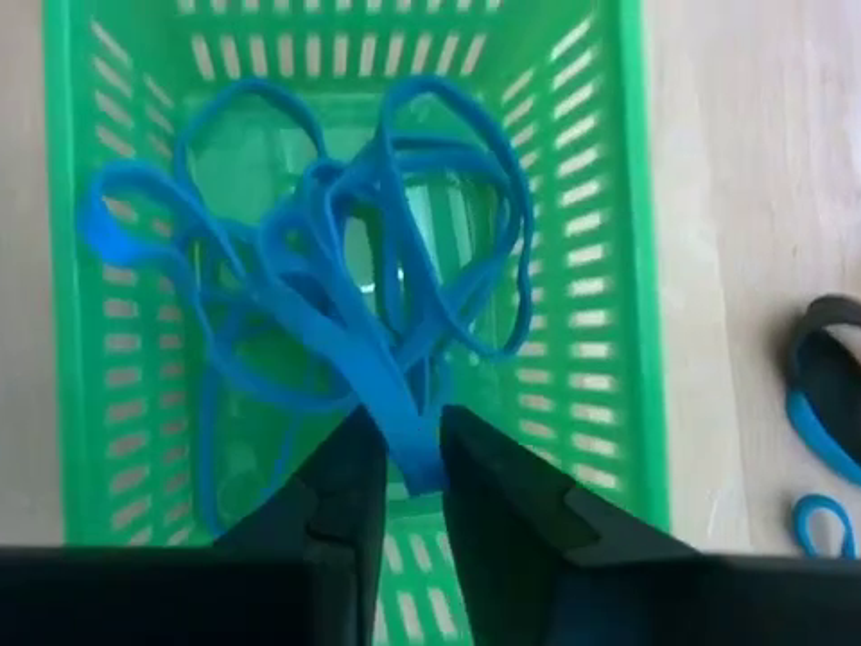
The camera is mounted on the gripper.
<question>Would the green basket near 142,54 have to move leftward in the picture to reach its centre?
Options: yes | no</question>
<answer>no</answer>
<question>Pulling the green basket near 142,54 to centre it in the picture: is the trailing edge its left or right side?
Options: right | left</question>
<answer>left</answer>
